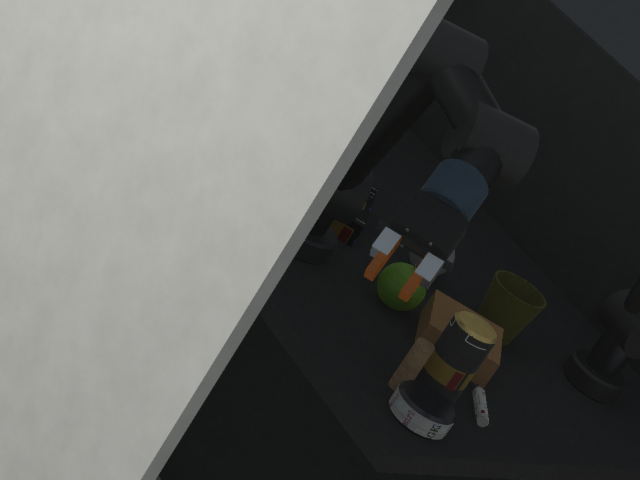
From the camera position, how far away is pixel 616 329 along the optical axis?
103.01 inches

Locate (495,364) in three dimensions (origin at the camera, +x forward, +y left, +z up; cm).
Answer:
(245.8, -24.3, -17.3)

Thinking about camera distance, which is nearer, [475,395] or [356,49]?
[356,49]

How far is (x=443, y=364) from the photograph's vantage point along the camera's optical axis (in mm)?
2315

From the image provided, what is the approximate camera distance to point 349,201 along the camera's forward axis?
2.485m

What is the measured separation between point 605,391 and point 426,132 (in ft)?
2.516

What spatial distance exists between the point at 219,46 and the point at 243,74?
56 millimetres

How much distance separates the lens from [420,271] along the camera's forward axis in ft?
7.110

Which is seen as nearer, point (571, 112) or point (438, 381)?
point (438, 381)

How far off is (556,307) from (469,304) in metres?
0.243

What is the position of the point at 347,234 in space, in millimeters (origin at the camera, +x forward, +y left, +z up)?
(2644, -41, 8)

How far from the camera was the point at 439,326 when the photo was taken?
8.064ft

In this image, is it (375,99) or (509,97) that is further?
(509,97)

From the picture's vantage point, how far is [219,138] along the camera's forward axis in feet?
6.254

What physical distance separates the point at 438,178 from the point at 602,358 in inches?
22.03

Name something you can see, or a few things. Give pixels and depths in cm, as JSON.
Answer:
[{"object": "cylinder", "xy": [412, 362], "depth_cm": 230.3}]

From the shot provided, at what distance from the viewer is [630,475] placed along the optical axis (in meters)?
2.514

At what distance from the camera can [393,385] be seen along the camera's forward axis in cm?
232.0
